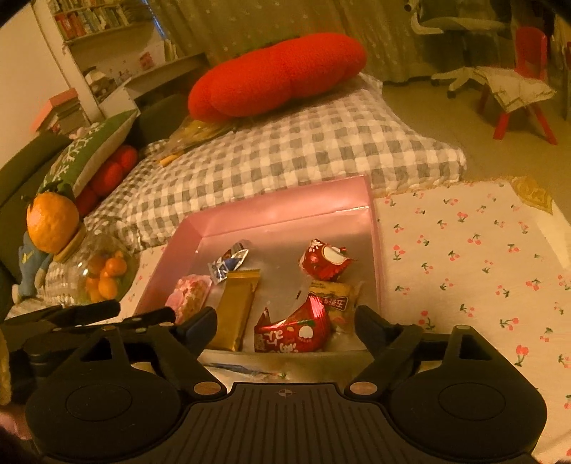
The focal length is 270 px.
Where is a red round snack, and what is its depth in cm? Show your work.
Position in the image: (325, 262)
Edges: (314, 278), (334, 247)
Apparent span = √((334 − 314)² + (278 − 247)²) = 37 px
True span ≈ 3.2 cm
Depth = focal length × true span / apparent span = 270 × 3.2 / 37 = 23.4 cm
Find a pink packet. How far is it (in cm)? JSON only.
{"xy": [191, 296], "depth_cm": 27.4}
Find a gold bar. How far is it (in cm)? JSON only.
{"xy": [236, 311], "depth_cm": 25.3}
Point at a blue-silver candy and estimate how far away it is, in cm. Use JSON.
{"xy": [228, 262], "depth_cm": 30.1}
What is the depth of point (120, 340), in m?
0.072
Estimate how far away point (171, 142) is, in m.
0.519
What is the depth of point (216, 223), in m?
0.368
